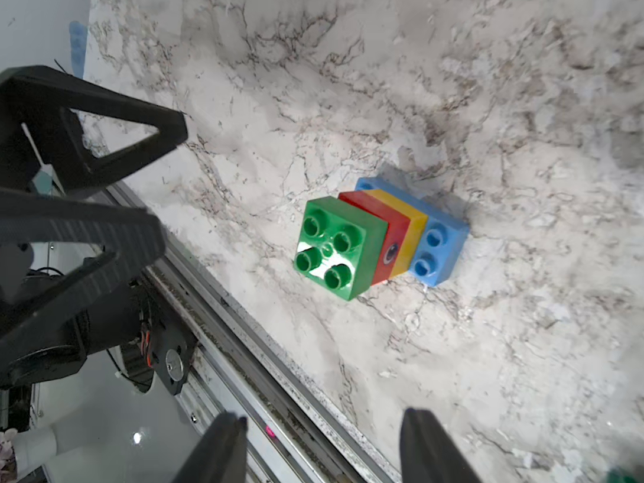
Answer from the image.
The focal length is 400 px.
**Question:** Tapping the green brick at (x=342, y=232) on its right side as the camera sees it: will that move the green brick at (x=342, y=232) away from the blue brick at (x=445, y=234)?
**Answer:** Yes

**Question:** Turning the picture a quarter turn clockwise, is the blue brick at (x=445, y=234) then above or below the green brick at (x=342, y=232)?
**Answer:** Below

